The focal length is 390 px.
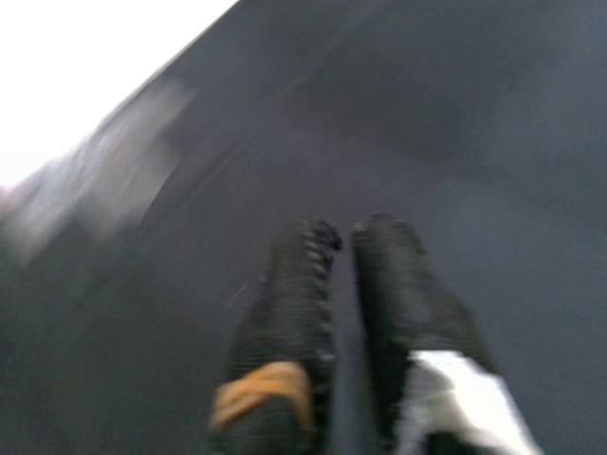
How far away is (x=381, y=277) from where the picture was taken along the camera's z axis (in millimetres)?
67

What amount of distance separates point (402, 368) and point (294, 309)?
1.8cm

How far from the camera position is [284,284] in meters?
0.064

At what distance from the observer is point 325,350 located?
5.7 cm

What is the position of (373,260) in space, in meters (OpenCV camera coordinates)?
(0.012, 0.007, 0.071)

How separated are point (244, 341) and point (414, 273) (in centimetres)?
3.0

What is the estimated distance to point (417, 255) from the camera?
7.0 cm

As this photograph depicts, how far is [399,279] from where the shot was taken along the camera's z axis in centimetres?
6.5

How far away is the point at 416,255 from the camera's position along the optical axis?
2.77 inches

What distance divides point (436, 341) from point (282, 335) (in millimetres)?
22

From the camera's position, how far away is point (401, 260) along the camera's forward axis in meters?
0.068

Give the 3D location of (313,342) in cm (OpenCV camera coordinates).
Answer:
(0.1, 1.7, 5.7)

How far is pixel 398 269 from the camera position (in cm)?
6.6

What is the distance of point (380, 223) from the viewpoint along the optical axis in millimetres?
80

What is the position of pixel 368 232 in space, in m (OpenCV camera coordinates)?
(0.013, 0.002, 0.079)
